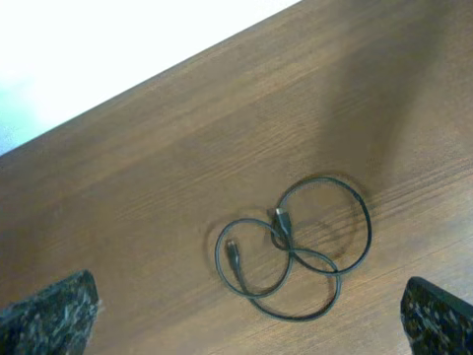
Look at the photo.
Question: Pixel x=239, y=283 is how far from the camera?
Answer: Looks like 48.2 cm.

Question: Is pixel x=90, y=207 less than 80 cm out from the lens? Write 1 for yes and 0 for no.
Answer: 1

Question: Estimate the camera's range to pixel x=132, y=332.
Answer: About 50.2 cm.

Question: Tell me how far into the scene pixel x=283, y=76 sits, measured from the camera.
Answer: 56.2 cm or so.

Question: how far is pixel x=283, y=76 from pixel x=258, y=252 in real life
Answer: That's roughly 30.7 cm.

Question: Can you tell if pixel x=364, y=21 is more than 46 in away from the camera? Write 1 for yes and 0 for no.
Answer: 0

